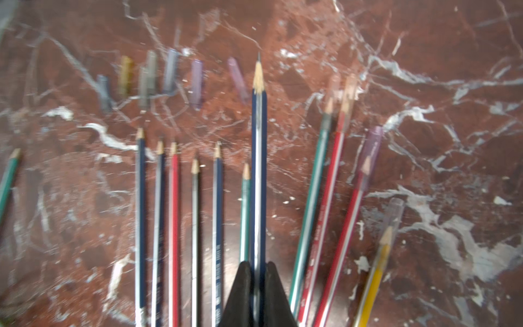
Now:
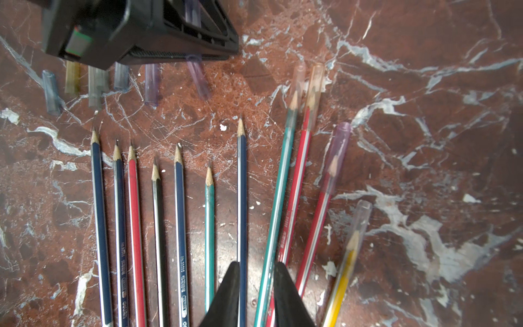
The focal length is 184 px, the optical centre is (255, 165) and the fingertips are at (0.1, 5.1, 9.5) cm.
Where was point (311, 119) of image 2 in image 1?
[346, 122]
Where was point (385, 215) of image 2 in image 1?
[417, 214]
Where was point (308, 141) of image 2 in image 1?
[342, 142]
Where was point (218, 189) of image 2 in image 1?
[254, 184]
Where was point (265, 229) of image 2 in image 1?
[298, 223]
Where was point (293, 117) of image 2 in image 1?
[329, 121]
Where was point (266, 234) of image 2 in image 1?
[300, 227]
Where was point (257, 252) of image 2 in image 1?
[290, 244]
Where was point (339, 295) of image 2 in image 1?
[373, 290]
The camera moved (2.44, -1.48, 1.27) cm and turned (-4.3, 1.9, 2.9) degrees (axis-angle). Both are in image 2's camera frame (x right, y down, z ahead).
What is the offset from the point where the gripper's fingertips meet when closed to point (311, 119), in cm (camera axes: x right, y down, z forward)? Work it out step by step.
Match in image 1: (346, 122)
Lens distortion: small
Corrected for the turn = (346, 122) rotated by (4.3, -1.9, -2.9) degrees = (338, 103)
Shift in x = 338 - 311 = 27 px
Pixels from centre = 338 - 255 = 83 px
Depth = (focal length · move right - pixels from centre · move ahead) / shift = (184 · 2.44 - 83 · 1.27) / 27 = (448.96 - 105.41) / 27 = 343.55 / 27 = 12.7 cm
Right of the camera ≈ 3.8 cm
Down from the camera ≈ -2.9 cm
Offset = (right, down, depth) - fingertips = (3.8, -2.9, 12.7) - (0.1, 5.1, 9.5) = (3.7, -8.0, 3.2) cm
Between the fingers? no
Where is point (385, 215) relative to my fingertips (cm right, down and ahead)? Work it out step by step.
Match in image 1: (417, 214)
Lens distortion: small
Corrected for the turn = (417, 214) rotated by (4.3, -1.9, -2.9) degrees = (406, 191)
Shift in y = 191 - 215 = -24 px
Pixels from centre = 191 - 165 = 26 px
Depth = (focal length · move down - pixels from centre · move ahead) / shift = (184 · (-1.48) - 26 · 1.27) / (-24) = (-272.32 - 33.02) / (-24) = -305.34 / (-24) = 12.7 cm
Right of the camera ≈ 9.0 cm
Down from the camera ≈ 3.3 cm
Offset = (right, down, depth) - fingertips = (9.0, 3.3, 12.7) - (0.1, 5.1, 9.5) = (8.9, -1.8, 3.2) cm
Between the fingers? no
